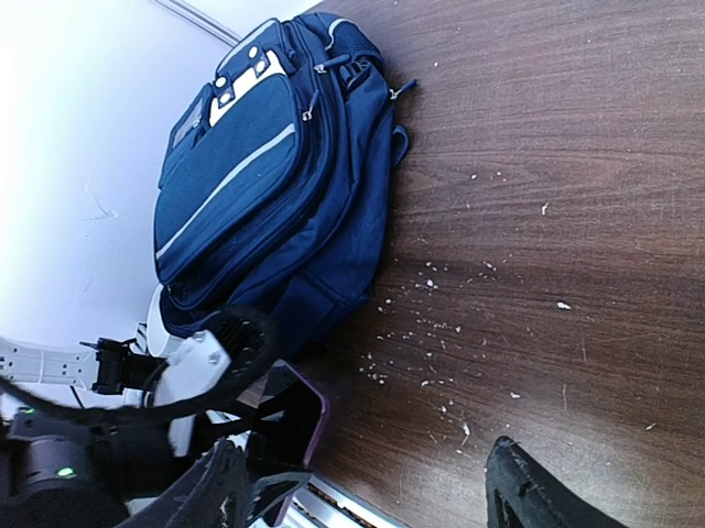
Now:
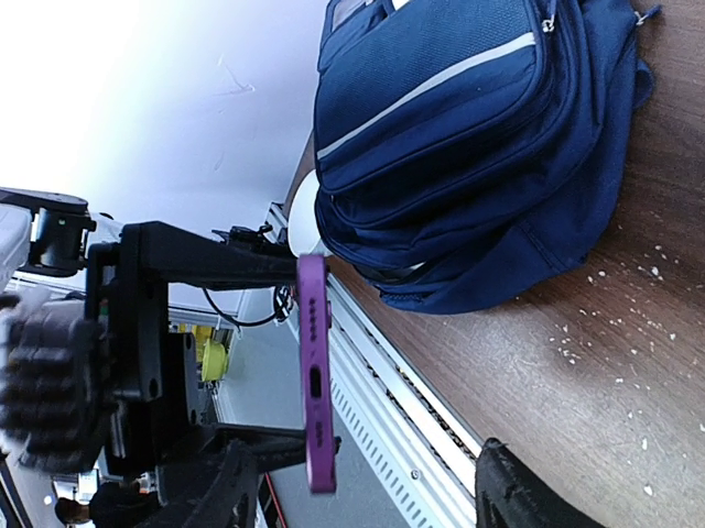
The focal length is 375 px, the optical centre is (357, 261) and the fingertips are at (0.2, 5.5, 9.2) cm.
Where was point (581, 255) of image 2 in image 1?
[363, 289]
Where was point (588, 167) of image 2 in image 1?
[354, 216]
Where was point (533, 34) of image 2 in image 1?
[294, 124]
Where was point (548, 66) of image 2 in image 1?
[305, 145]
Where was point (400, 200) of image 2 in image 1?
[213, 277]
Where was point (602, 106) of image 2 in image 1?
[356, 166]
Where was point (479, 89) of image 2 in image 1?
[259, 175]
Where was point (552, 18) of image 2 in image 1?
[310, 109]
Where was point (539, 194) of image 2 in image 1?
[311, 245]
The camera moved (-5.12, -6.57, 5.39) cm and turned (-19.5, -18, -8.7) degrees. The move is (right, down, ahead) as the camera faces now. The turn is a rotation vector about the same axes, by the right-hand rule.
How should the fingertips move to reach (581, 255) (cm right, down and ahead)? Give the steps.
In image 1: (363, 289)
Lens distortion: significant, but it mostly cancels in the depth
Without the rotation = (363, 289) rotated by (19.5, 18, 8.7) degrees = (494, 167)
Shift in y = 167 − 255 = -88 px
Pixels from centre = 167 − 261 = -94 px
Depth = (focal length × move down − pixels from centre × move ahead) ÷ shift = (375 × (-6.57) − (-94) × 5.39) ÷ (-88) = (-2463.75 − (-506.66)) ÷ (-88) = -1957.09 ÷ (-88) = 22.2 cm
Right of the camera ≈ 15.1 cm
Down from the camera ≈ -0.4 cm
From the fingertips = (right, down, depth) − fingertips = (15.1, -0.4, 22.2) − (0.2, 5.5, 9.2) = (14.9, -5.9, 13.0) cm
Would the fingertips close on that exact spot? no
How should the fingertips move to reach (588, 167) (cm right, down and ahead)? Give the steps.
In image 1: (354, 216)
Lens distortion: too large to triangulate
Estimated depth ≈ 20.5 cm
Right of the camera ≈ 14.9 cm
Down from the camera ≈ -6.1 cm
From the fingertips = (right, down, depth) − fingertips = (14.9, -6.1, 20.5) − (0.2, 5.5, 9.2) = (14.7, -11.6, 11.3) cm
Would the fingertips close on that exact spot? no
